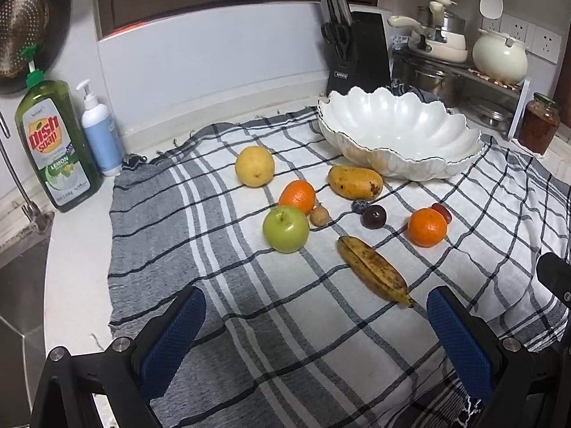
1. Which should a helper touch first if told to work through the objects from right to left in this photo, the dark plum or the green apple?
the dark plum
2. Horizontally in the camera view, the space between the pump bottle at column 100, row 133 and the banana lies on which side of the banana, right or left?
left
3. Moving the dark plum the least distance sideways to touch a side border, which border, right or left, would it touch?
right
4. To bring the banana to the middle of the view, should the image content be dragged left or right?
left
